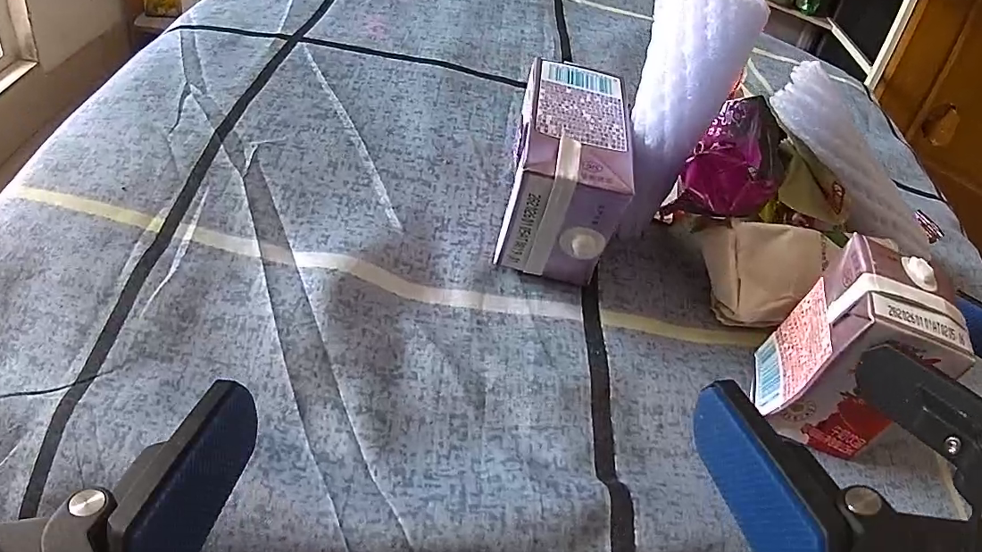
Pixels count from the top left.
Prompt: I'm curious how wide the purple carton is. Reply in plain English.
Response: To grasp the purple carton, the gripper must open about 3.7 centimeters.

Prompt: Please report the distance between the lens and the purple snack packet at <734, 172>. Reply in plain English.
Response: The z-distance from the camera to the purple snack packet at <734, 172> is 18.1 centimeters.

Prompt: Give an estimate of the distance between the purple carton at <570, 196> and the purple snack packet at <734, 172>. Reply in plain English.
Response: The real-world distance between the purple carton at <570, 196> and the purple snack packet at <734, 172> is approximately 6.4 centimeters.

